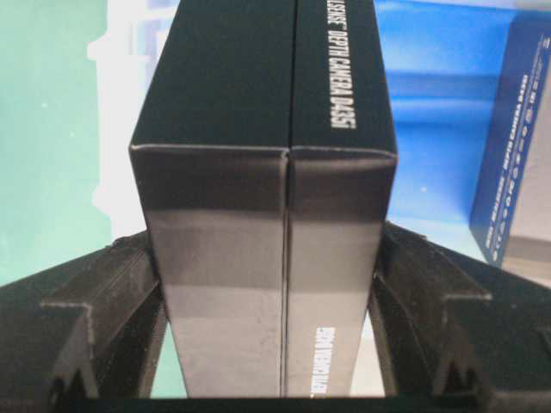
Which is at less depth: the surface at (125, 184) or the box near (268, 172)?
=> box near (268, 172)
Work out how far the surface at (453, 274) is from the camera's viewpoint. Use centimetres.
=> 10
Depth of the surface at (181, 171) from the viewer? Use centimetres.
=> 10
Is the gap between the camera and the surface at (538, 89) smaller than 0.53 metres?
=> yes
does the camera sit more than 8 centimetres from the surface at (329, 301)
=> yes
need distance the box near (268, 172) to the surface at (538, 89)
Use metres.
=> 0.25
